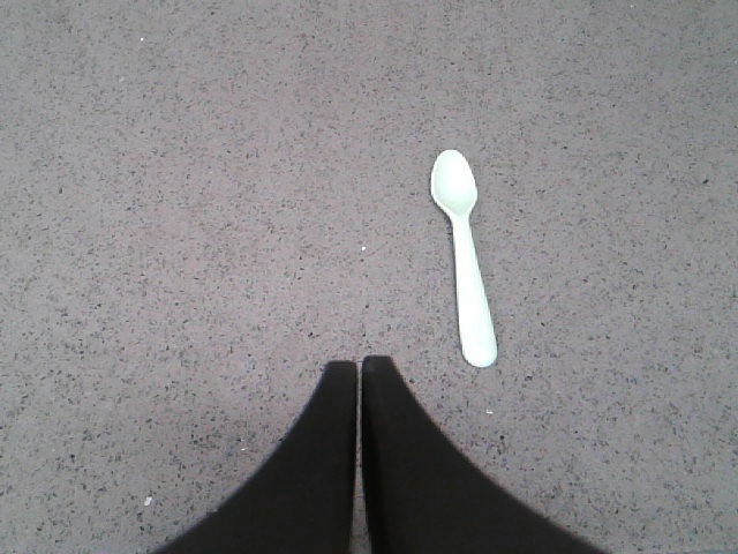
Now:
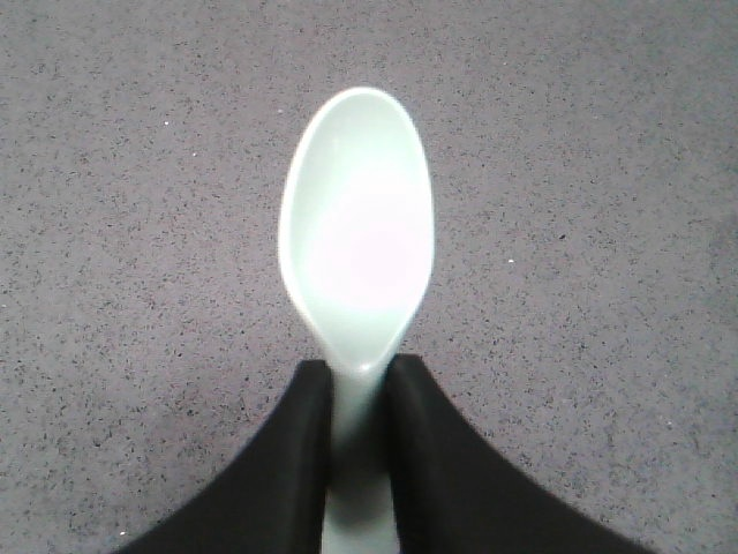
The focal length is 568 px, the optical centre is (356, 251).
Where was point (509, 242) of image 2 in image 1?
[646, 185]
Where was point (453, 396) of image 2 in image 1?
[588, 339]
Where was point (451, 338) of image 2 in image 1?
[585, 279]
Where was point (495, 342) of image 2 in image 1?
[634, 286]
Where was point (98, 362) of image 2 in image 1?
[219, 281]
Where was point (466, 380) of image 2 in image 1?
[603, 323]
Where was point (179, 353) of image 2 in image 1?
[299, 277]
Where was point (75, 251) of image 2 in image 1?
[196, 173]
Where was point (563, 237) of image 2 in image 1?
[706, 181]
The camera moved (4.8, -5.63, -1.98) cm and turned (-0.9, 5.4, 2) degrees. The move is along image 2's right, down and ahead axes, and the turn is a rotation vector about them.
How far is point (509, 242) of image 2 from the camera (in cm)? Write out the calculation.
Match in image 1: (646, 185)
Lens distortion: small
Without the rotation = (646, 185) rotated by (0.9, -5.4, -2) degrees = (579, 170)
Shift in y = 170 - 242 = -72 px
Pixels from centre = 170 - 251 = -81 px
Depth = (focal length * move down - pixels from centre * move ahead) / shift = (568 * (-5.63) - (-81) * (-1.98)) / (-72) = (-3197.84 - 160.38) / (-72) = -3358.22 / (-72) = 46.6 cm
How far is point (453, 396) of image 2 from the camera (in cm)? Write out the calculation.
Match in image 1: (588, 339)
Lens distortion: small
Without the rotation = (588, 339) rotated by (0.9, -5.4, -2) degrees = (530, 320)
Shift in x = 530 - 453 = 77 px
Pixels from centre = 530 - 356 = 174 px
Depth = (focal length * move right - pixels from centre * move ahead) / shift = (568 * 4.8 - 174 * (-1.98)) / 77 = (2726.4 - (-344.52)) / 77 = 3070.92 / 77 = 39.9 cm
